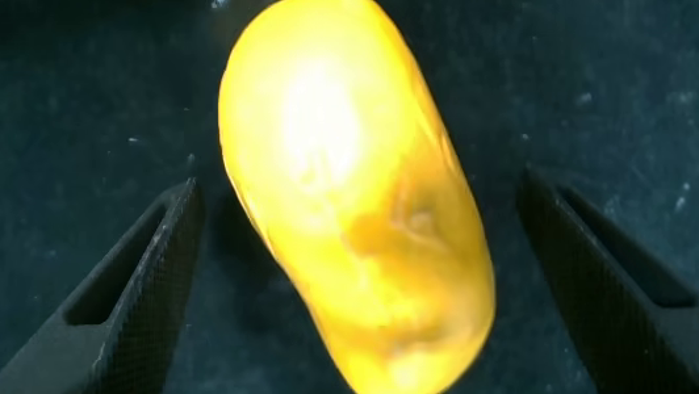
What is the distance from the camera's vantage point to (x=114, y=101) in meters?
0.127

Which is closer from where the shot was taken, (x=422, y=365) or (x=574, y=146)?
(x=422, y=365)

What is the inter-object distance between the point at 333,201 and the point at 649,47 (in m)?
0.133

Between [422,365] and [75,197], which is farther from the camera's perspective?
[75,197]

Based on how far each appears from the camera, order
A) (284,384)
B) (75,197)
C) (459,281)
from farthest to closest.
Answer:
1. (284,384)
2. (75,197)
3. (459,281)

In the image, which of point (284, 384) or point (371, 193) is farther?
point (284, 384)

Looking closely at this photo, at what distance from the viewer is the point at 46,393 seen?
5.9 centimetres

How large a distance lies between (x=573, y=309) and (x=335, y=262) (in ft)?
0.178

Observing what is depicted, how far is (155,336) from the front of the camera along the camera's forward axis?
0.084 metres

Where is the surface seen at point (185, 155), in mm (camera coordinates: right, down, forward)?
(-52, -13, 132)

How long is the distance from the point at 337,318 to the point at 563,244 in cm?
5.5

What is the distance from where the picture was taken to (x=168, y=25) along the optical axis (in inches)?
4.93

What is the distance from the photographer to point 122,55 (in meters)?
0.125

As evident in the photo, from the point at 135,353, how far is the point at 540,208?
9.7cm

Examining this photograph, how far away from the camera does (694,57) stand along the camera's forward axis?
0.151 metres

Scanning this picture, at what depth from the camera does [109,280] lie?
80mm

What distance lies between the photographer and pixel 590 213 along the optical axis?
100 millimetres

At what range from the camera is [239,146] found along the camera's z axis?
9.0 centimetres

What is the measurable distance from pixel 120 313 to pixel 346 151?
0.051m

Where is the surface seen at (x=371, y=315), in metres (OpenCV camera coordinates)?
(0.005, 0.026, 0.095)

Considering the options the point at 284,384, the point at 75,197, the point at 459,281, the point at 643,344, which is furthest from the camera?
the point at 284,384

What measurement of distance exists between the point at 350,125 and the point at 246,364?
4.04 inches

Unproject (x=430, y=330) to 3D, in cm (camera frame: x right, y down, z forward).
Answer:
(1.9, 3.1, 10.0)
